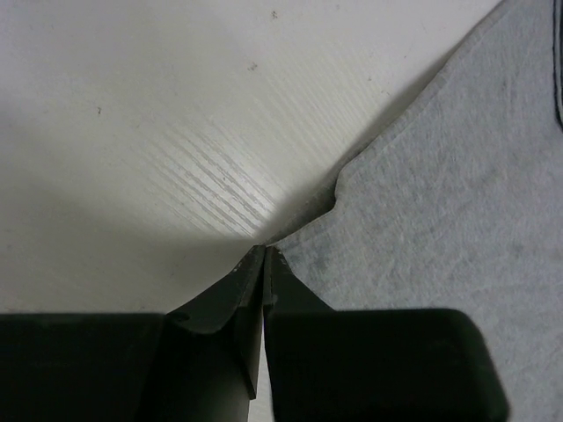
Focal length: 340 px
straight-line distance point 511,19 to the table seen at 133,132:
255 mm
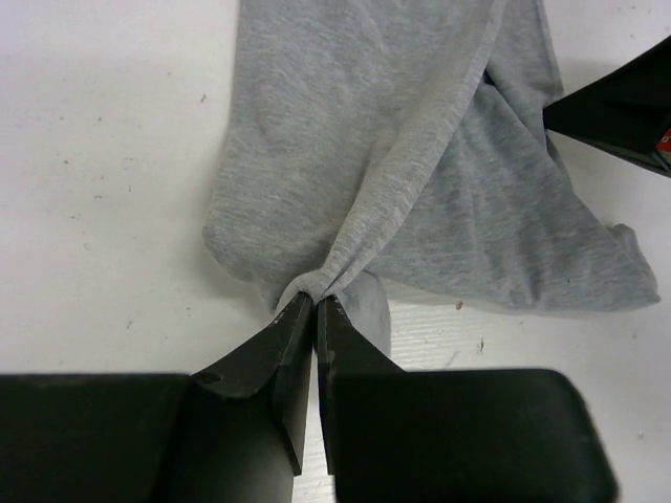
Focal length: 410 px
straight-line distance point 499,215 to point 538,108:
76 mm
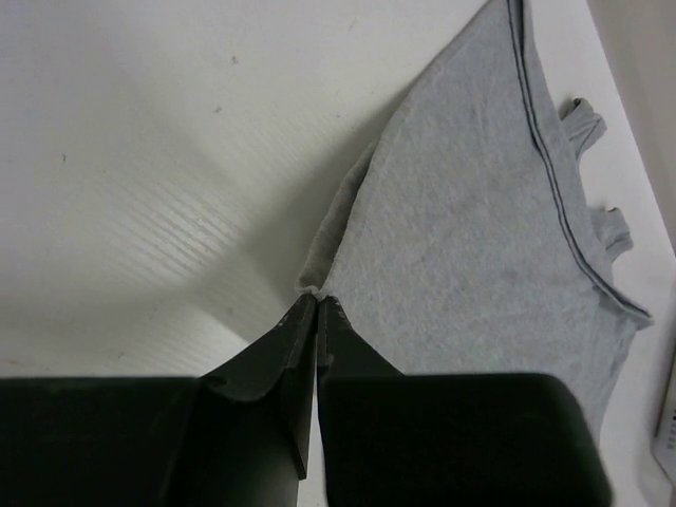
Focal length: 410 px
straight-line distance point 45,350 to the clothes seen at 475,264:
250 mm
